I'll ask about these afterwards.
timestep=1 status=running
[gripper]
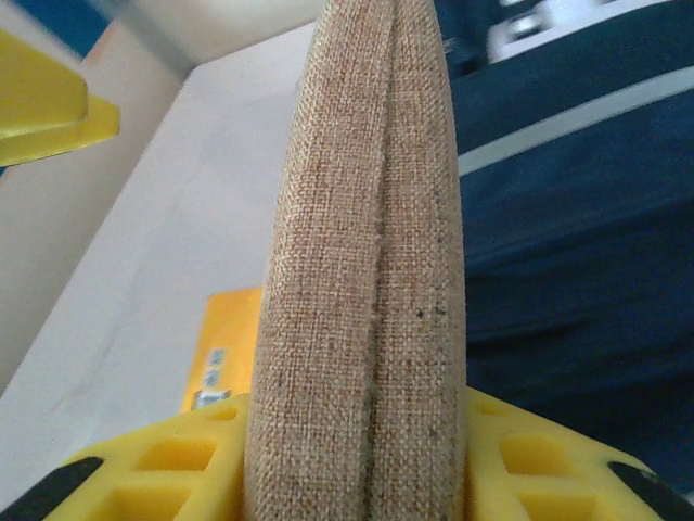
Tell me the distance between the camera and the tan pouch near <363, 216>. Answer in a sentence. The z-distance from the camera to the tan pouch near <363, 216> is 0.064 meters.
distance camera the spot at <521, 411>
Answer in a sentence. The spot at <521, 411> has a depth from the camera of 0.081 meters.
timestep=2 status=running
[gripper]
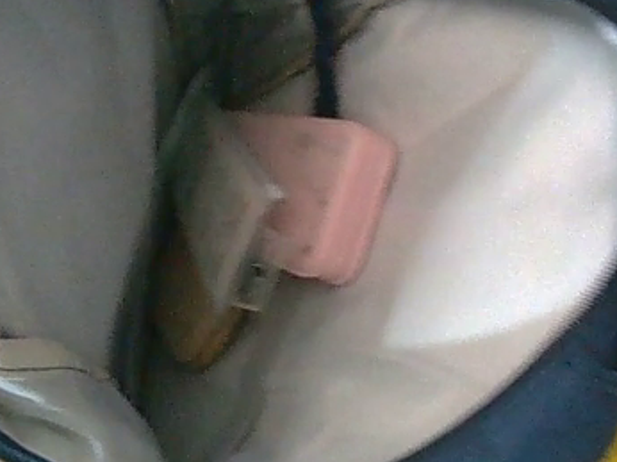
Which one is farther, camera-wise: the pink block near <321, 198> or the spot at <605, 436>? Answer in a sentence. Seen from the camera, of the pink block near <321, 198> and the spot at <605, 436> the further one is the pink block near <321, 198>.
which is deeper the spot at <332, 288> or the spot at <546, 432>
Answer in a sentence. Of the spot at <332, 288> and the spot at <546, 432>, the one sitting further away is the spot at <332, 288>.
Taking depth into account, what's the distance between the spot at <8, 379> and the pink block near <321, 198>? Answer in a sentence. As the crow flies, the spot at <8, 379> to the pink block near <321, 198> is 0.176 meters.
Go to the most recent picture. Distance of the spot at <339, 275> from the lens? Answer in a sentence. The picture puts the spot at <339, 275> at a depth of 0.354 meters.
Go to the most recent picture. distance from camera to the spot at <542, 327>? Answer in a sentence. Judging by eye, the spot at <542, 327> is 0.258 meters from the camera.
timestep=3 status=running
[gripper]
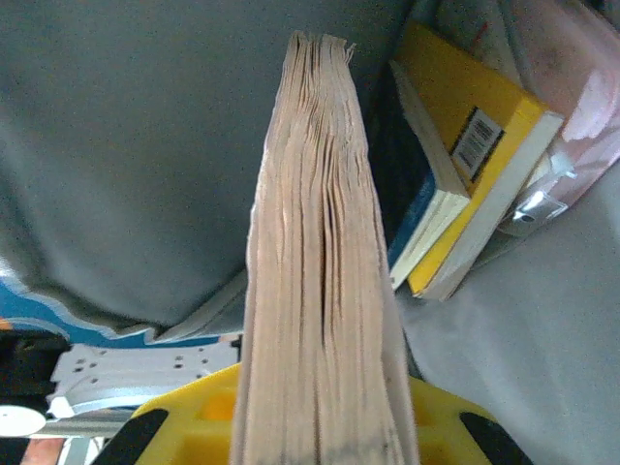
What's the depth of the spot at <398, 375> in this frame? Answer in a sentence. The z-distance from the camera to the spot at <398, 375> is 0.057 meters.
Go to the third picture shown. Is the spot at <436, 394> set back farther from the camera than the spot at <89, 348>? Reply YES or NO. NO
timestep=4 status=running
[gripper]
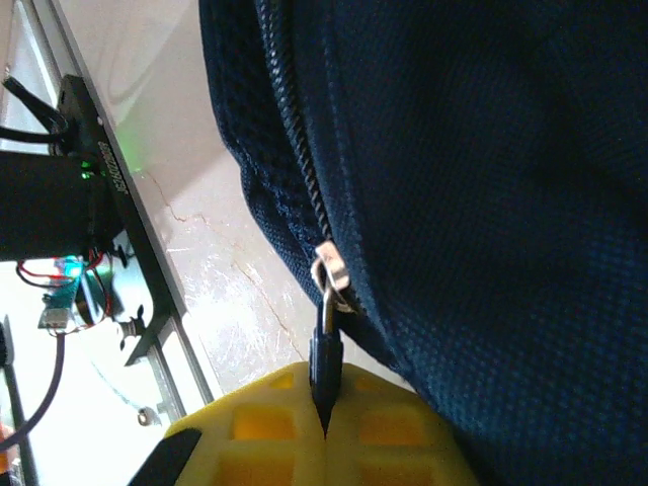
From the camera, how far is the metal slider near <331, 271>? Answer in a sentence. The camera is separated from the metal slider near <331, 271> by 0.079 meters.
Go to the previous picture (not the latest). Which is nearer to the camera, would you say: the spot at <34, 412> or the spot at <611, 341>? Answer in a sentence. Of the spot at <34, 412> and the spot at <611, 341>, the lower depth value goes to the spot at <611, 341>.
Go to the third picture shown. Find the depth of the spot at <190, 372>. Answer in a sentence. The range from the camera to the spot at <190, 372> is 0.426 meters.
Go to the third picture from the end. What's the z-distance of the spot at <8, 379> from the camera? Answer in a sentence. In camera coordinates, the spot at <8, 379> has a depth of 0.230 meters.
